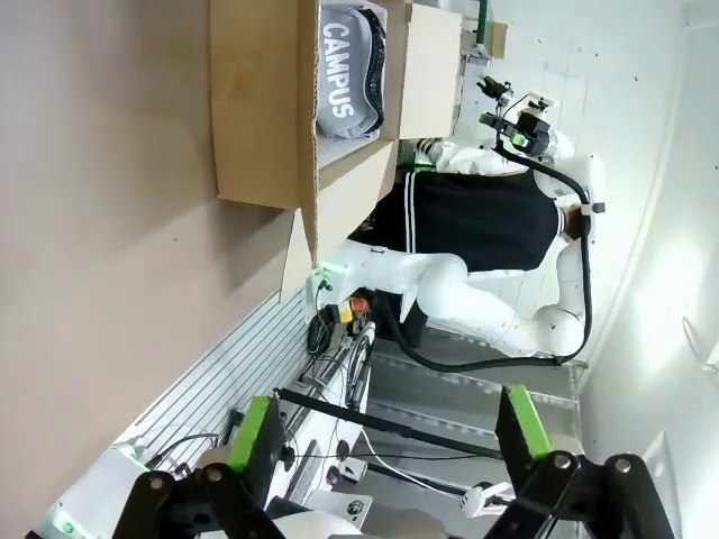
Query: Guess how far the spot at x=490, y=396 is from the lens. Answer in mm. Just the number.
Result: 3448
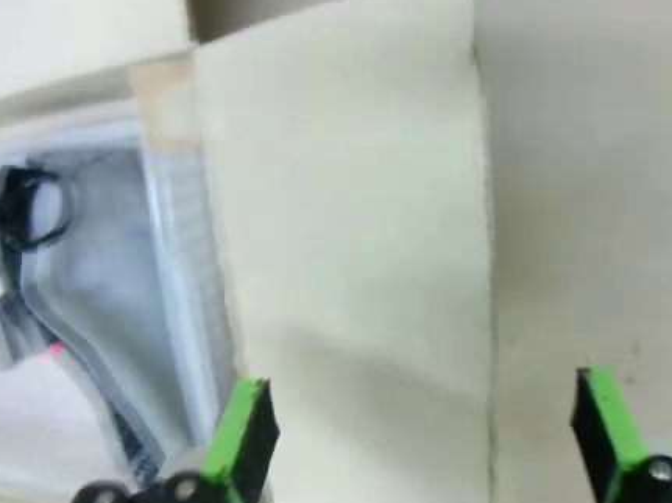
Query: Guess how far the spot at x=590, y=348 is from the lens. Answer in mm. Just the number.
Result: 298
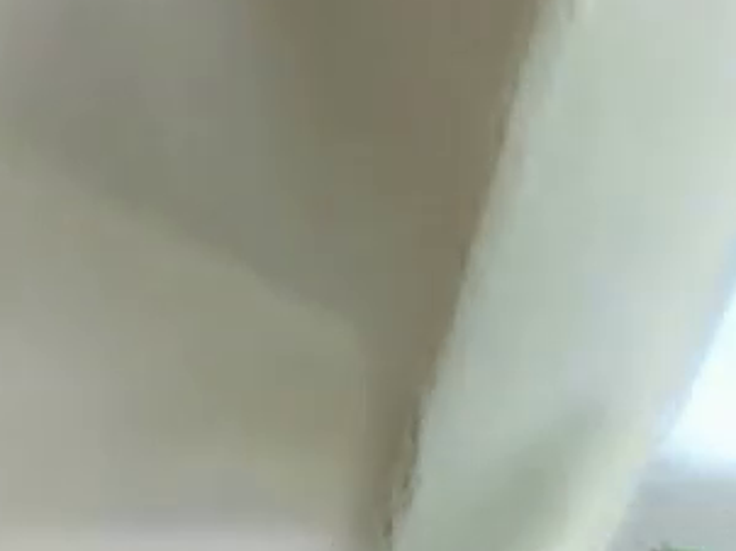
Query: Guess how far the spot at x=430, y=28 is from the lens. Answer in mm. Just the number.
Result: 263
